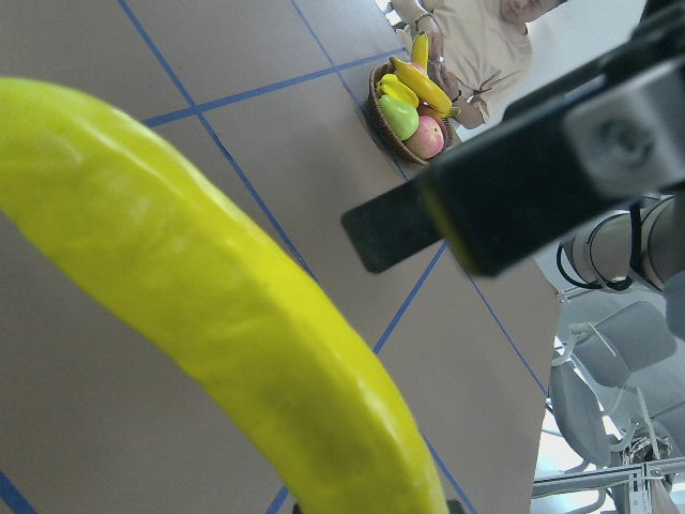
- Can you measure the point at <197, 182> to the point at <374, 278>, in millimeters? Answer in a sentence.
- Measured in 3D, the distance from the point at <197, 182> to the point at <374, 278> is 651 millimeters.
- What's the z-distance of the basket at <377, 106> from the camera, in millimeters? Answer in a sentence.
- The basket at <377, 106> lies at roughly 912 millimeters from the camera.
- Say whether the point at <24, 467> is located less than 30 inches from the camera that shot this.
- Yes
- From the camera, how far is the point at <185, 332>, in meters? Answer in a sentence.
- The point at <185, 332> has a depth from the camera of 0.110 meters.
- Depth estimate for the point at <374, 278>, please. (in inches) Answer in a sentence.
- Relative to the camera, the point at <374, 278> sits at a depth of 29.9 inches.
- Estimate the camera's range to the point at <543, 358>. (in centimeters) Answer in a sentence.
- Measured from the camera, the point at <543, 358> is 112.3 centimeters away.
